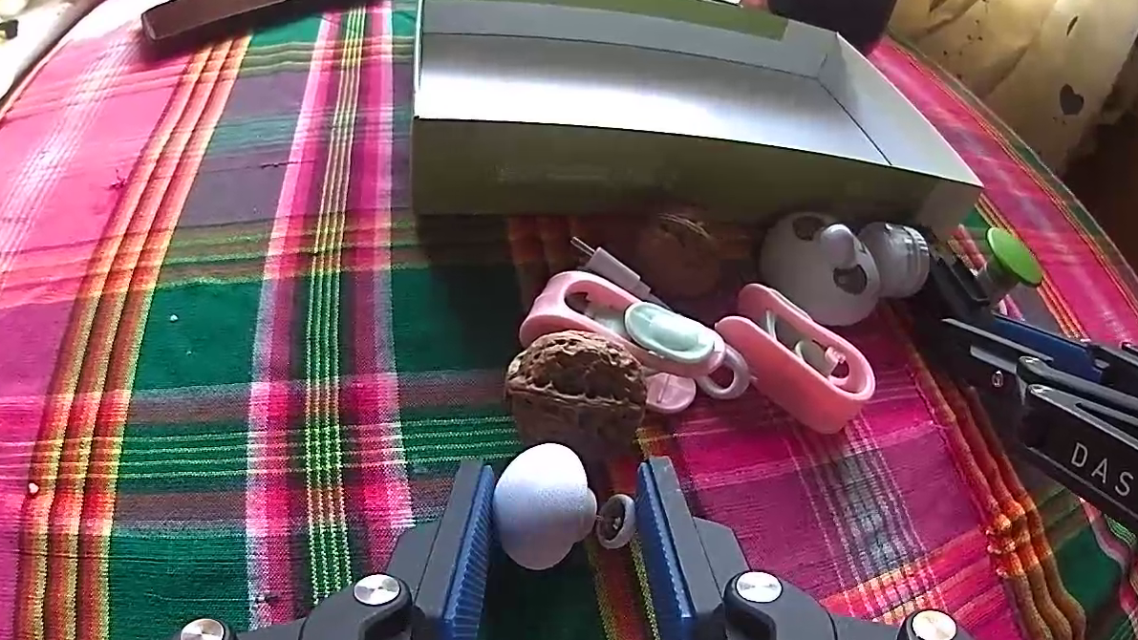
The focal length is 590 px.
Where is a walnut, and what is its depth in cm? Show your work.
Pixel: (575, 388)
Endpoints: (505, 373), (642, 419)
Span in pixels = √((642 − 505)² + (419 − 373)²) = 145 px
Real span ≈ 3.2 cm
Distance = focal length × real span / span in pixels = 590 × 3.2 / 145 = 13.0 cm
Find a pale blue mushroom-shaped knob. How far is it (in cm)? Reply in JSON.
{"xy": [542, 505], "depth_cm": 10.8}
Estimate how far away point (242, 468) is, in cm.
12.2
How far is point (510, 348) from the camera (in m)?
0.158
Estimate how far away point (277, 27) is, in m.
0.259
